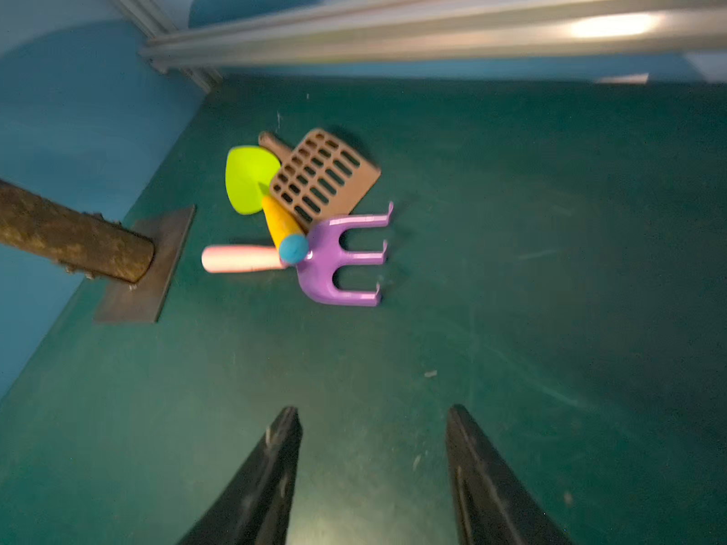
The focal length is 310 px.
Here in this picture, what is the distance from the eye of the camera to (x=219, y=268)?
313 mm

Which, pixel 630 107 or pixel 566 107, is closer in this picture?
pixel 630 107

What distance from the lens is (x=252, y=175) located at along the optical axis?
1.175 feet

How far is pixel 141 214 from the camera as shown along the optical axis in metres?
0.479

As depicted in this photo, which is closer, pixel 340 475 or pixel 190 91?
pixel 340 475

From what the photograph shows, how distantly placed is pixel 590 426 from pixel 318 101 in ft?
1.256

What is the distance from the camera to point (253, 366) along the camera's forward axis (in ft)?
0.879

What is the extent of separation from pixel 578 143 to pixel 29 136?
659mm

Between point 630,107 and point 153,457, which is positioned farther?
point 153,457

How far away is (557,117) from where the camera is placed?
218 mm

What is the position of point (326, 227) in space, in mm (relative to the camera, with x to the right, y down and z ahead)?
(-32, -39, 271)

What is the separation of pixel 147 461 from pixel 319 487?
0.603 feet

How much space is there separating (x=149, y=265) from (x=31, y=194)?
0.126 meters

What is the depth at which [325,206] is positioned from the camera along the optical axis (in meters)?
0.280

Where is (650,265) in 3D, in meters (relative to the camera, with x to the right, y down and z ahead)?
(0.157, -0.004, 0.164)

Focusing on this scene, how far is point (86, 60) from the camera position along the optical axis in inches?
17.24

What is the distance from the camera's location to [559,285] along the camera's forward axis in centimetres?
18.1
